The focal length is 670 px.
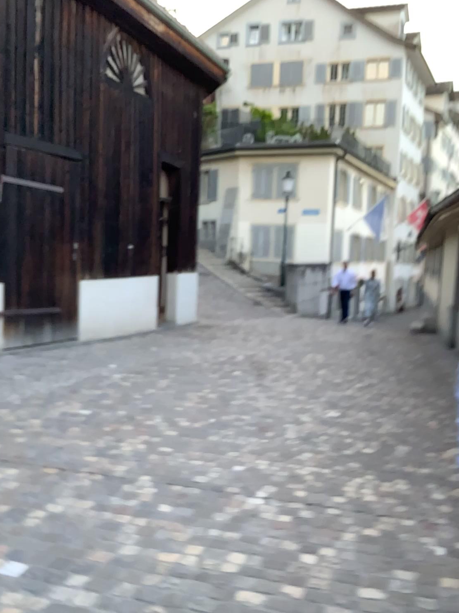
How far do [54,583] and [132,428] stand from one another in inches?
88.2

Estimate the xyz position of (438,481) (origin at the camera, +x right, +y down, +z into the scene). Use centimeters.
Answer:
(121, 101, 385)

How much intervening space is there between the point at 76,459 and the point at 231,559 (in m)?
1.56

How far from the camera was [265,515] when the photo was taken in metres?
3.28

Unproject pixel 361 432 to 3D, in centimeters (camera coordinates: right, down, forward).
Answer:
(97, 92, 487)

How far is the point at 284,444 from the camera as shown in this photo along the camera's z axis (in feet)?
14.8

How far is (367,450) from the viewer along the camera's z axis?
4.42 metres

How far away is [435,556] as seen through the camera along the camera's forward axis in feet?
9.52

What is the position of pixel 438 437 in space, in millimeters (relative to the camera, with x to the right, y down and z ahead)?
(1502, 944, 4771)

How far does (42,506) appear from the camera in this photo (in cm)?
332

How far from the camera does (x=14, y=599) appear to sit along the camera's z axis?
8.03ft

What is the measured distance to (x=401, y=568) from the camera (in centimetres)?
278

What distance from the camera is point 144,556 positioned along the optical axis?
2830mm

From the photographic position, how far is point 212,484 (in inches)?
146
